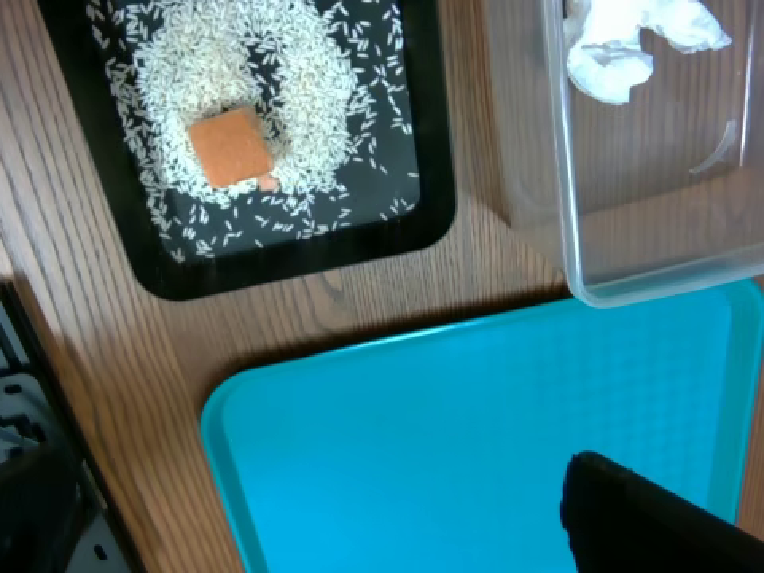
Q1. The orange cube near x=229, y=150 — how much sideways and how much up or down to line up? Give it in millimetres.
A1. left by 49, up by 16

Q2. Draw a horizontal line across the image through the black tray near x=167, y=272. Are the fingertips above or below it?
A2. below

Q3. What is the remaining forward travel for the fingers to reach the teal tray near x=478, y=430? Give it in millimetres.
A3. 239

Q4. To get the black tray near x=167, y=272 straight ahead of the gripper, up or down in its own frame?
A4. down

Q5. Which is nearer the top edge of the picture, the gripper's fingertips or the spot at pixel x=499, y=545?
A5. the gripper's fingertips

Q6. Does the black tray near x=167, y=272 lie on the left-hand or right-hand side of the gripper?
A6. left

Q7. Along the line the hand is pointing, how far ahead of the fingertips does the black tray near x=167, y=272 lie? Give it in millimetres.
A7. 223

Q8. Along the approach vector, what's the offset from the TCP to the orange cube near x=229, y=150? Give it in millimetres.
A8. 214

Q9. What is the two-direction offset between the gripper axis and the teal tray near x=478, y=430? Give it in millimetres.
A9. right by 122, down by 202

